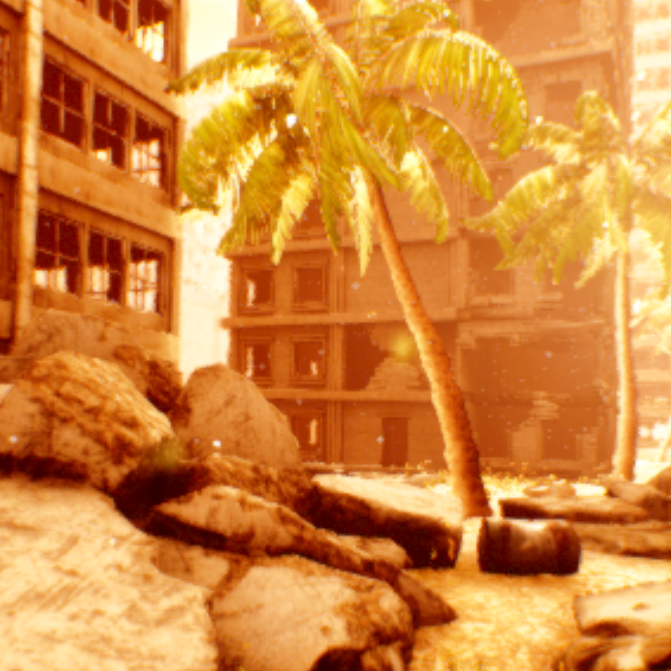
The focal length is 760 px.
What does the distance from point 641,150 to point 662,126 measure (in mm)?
812

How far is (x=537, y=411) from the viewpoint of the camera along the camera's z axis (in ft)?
91.6

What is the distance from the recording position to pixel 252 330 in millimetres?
32860

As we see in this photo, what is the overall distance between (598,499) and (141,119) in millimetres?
13274

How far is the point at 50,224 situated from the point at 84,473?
44.6 ft

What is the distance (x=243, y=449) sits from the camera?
34.0 feet

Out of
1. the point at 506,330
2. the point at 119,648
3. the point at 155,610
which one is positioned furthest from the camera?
the point at 506,330

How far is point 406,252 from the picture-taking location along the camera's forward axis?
1205 inches

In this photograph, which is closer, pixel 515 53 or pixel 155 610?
pixel 155 610

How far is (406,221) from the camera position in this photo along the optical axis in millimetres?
30772

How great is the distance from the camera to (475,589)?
21.7 feet

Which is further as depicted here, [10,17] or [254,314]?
[254,314]

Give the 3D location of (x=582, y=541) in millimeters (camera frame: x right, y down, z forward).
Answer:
(2815, 2395, 8662)

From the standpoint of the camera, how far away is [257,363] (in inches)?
1370

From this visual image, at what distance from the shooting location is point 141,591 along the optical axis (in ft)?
14.9

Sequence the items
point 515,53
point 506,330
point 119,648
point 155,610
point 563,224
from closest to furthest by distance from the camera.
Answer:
point 119,648, point 155,610, point 563,224, point 506,330, point 515,53

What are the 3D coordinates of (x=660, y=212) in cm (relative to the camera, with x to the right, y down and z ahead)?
(829, -306, 2014)

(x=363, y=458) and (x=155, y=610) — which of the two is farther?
(x=363, y=458)

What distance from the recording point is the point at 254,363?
34.8m

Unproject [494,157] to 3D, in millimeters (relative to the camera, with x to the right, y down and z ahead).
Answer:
(5964, -6600, 29677)

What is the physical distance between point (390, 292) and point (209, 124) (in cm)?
1658

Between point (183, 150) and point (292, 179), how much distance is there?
10.9 ft

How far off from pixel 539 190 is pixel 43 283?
6467 centimetres
